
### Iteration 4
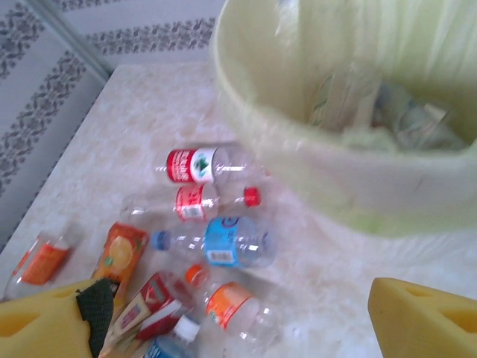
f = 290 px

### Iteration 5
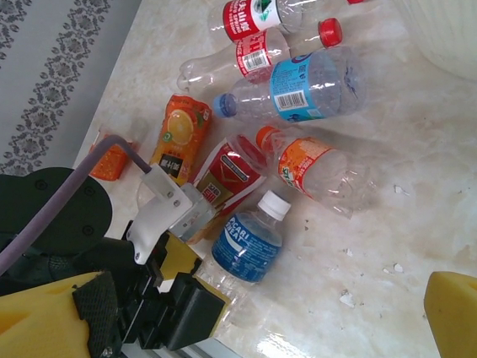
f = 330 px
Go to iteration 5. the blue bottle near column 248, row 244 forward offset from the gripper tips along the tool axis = 19.7 centimeters
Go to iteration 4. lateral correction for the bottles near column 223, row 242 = left
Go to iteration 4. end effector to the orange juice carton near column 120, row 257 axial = 29.5 centimeters
